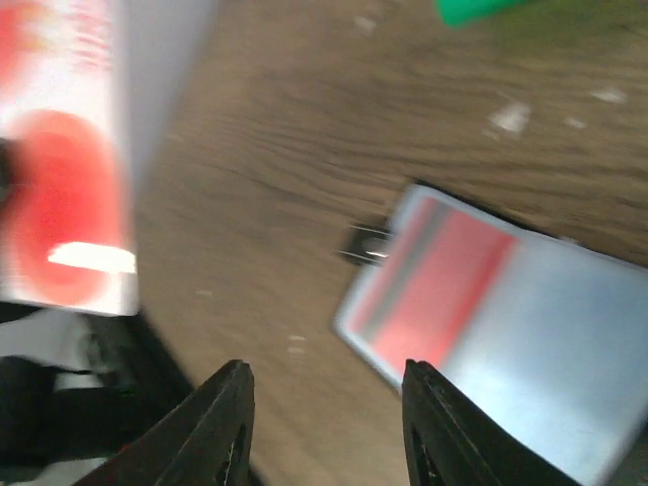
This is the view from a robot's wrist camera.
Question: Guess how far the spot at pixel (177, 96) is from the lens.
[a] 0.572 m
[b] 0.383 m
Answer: a

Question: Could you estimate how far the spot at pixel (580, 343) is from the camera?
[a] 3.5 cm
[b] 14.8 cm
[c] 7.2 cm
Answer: b

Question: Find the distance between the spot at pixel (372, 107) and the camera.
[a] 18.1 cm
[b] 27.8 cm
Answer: b

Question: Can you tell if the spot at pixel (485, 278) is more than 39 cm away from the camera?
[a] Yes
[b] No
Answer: b

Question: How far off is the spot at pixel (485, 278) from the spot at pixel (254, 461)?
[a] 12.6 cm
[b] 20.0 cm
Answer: b

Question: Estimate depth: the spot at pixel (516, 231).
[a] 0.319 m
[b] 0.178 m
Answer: b

